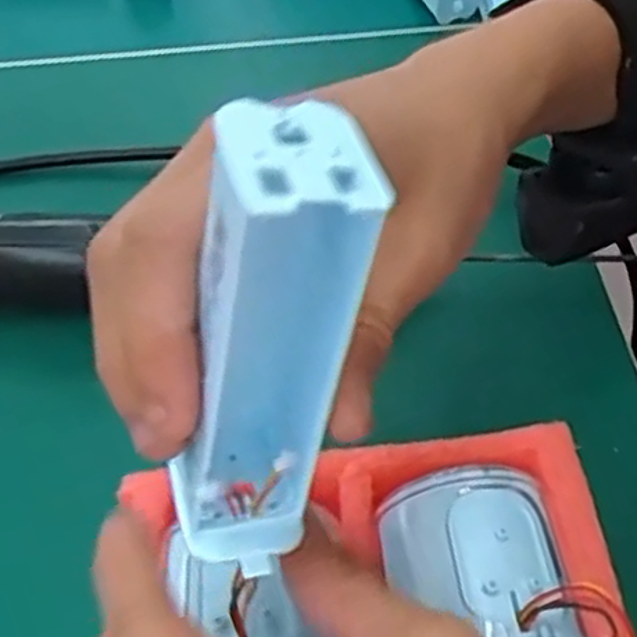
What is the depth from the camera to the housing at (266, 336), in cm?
18.3
